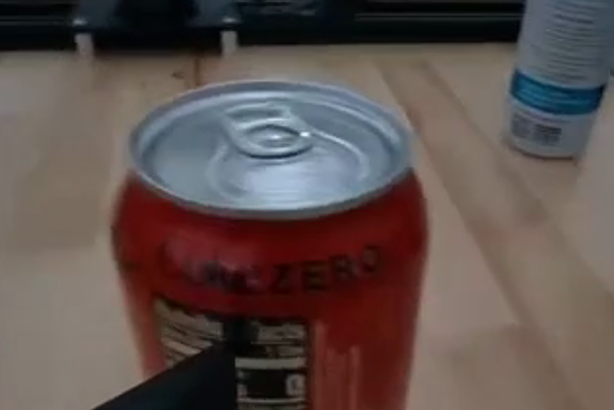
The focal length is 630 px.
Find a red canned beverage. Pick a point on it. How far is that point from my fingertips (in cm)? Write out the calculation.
Where the fingertips would meet: pixel (453, 383), depth ≈ 11.0 cm
Red canned beverage: pixel (274, 307), depth ≈ 10.7 cm
Forward = object depth - fingertip depth = 10.7 - 11.0 = -0.3 cm
Right of the fingertips ≈ -3.0 cm
Down from the fingertips ≈ -1.3 cm
Straight-line distance = √(forward² + right² + down²) = √((-0.3)² + (-3.0)² + (-1.3)²) = 3.3 cm
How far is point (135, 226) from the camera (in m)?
0.109
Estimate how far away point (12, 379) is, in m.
0.225
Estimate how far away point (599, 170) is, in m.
0.387
